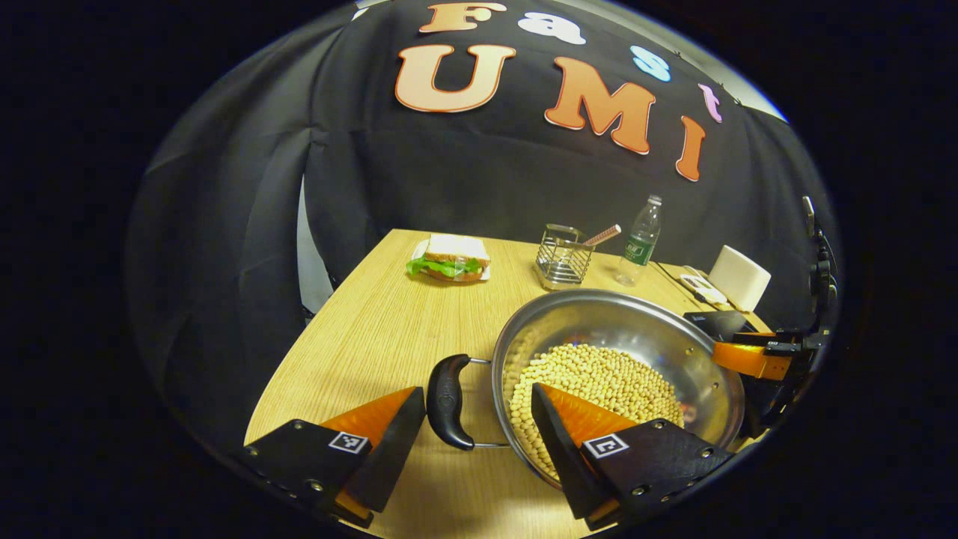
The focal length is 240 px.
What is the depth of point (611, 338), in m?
0.256
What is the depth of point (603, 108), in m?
0.462
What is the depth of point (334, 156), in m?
0.494
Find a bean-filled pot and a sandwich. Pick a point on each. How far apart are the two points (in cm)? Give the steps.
Bean-filled pot: at (603, 319), depth ≈ 25.4 cm
Sandwich: at (453, 260), depth ≈ 36.7 cm
Difference in the image plane ≈ 20.6 cm
Depth difference = 36.7 - 25.4 = 11.3 cm
Distance = √(difference in the image plane² + depth difference²) = √(20.6² + 11.3²) = 23.5 cm
